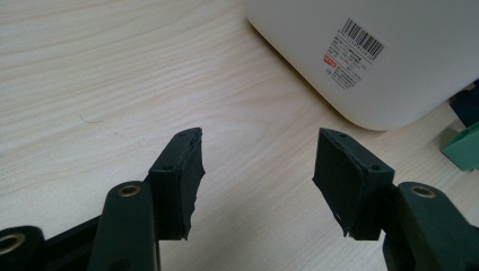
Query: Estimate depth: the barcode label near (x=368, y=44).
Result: about 12.5 centimeters
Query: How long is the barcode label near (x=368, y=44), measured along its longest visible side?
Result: about 2.3 centimeters
